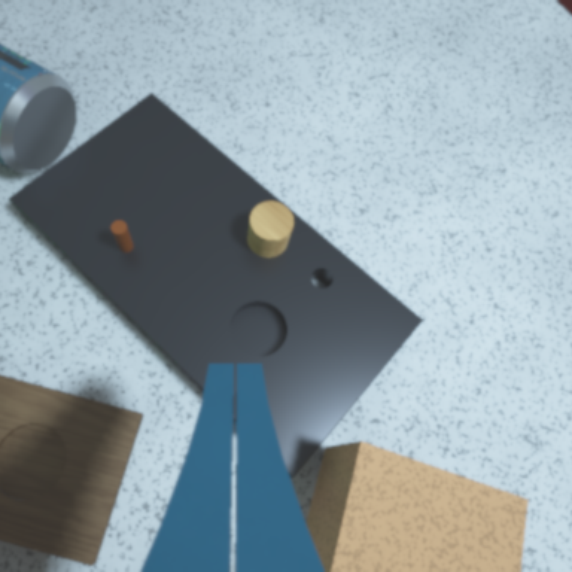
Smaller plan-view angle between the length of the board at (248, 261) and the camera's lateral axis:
41°
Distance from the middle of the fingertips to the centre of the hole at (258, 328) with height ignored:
4 centimetres
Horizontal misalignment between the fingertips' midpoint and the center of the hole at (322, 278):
8 centimetres
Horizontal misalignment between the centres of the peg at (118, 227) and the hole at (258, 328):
8 centimetres
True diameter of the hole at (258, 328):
3 centimetres
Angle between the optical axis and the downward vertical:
22°
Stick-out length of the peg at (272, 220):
2 centimetres
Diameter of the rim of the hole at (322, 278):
1 centimetre
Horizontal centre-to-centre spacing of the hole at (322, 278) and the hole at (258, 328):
4 centimetres
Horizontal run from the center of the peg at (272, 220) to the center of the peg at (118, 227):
7 centimetres
